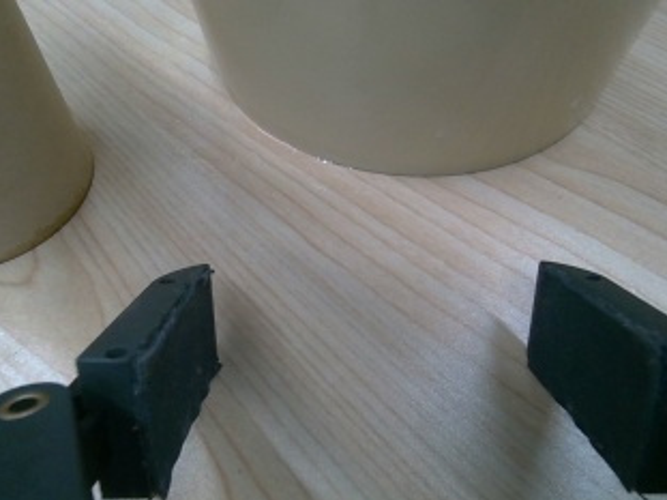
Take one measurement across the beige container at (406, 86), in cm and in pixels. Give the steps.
True span ≈ 10.5 cm
Edges: (228, 86), (601, 86)
Apparent span = 601 − 228 = 373 px
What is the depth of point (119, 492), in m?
0.062
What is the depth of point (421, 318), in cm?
10.9
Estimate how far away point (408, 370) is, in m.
0.103
